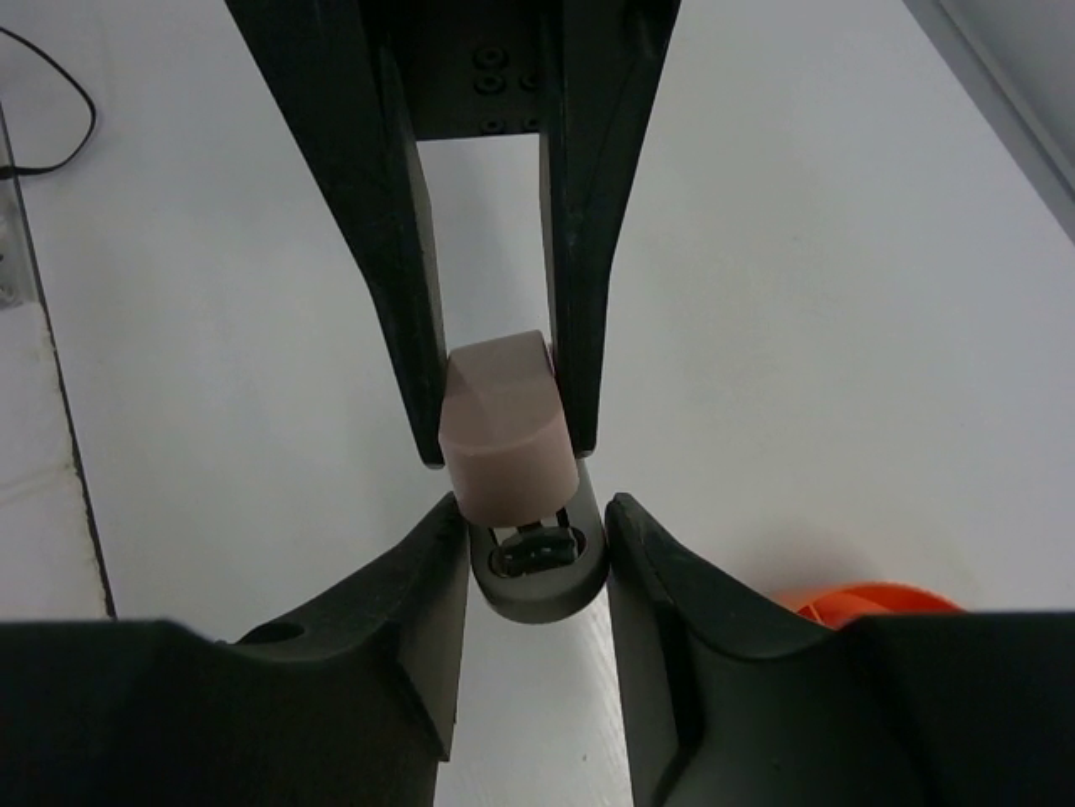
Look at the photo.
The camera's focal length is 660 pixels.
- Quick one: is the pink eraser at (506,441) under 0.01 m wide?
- No
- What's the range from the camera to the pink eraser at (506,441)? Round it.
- ~11 cm
